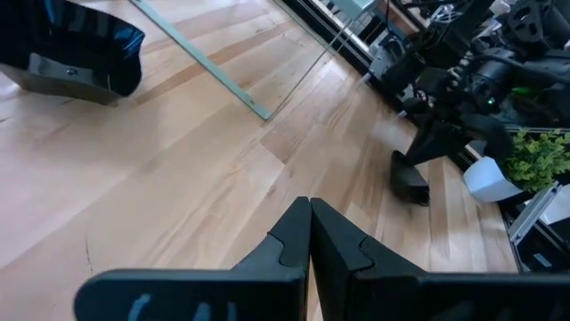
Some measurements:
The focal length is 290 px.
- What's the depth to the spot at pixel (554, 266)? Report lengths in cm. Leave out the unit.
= 66.5
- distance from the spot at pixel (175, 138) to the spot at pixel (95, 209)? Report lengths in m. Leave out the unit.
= 0.088
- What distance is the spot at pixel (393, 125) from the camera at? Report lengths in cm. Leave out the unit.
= 55.1
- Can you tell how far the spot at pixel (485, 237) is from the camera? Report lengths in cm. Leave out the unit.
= 51.1
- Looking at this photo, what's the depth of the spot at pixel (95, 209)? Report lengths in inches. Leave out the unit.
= 7.3
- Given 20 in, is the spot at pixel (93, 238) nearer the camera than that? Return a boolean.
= True
